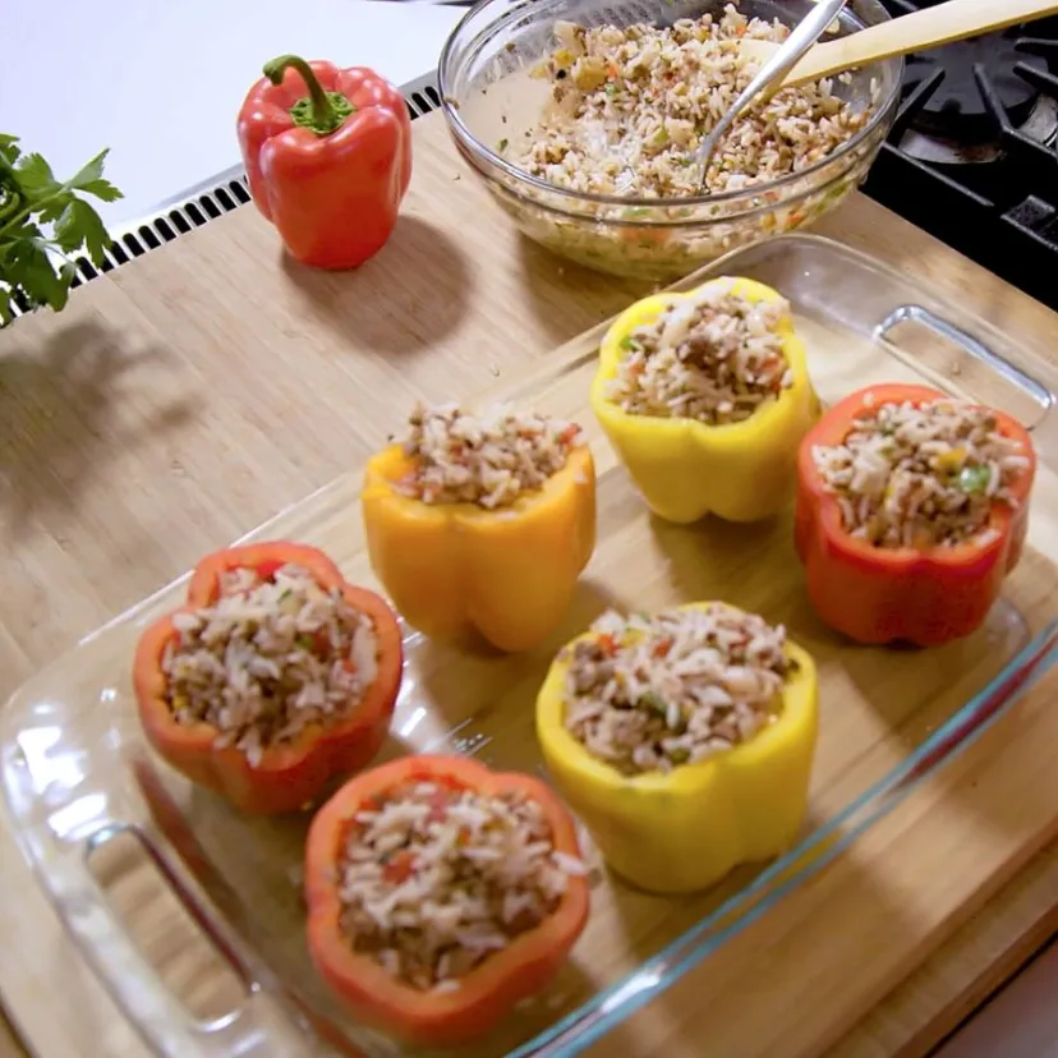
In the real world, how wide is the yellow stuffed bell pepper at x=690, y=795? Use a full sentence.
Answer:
The width of the yellow stuffed bell pepper at x=690, y=795 is 8.9 cm.
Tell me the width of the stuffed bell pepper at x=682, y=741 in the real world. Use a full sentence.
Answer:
The stuffed bell pepper at x=682, y=741 is approximately 8.5 cm in width.
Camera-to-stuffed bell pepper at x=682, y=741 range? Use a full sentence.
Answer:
The photo places the stuffed bell pepper at x=682, y=741 at a depth of 61.2 cm.
